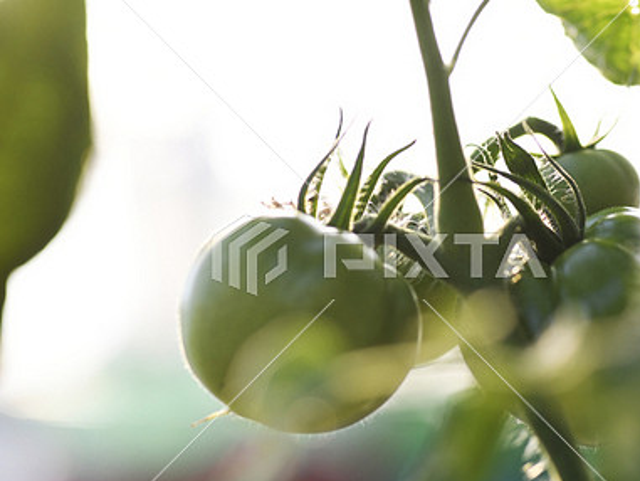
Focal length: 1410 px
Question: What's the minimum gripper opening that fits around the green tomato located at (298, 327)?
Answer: 2.5 inches

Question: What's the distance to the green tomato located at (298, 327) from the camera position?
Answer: 14.3 inches

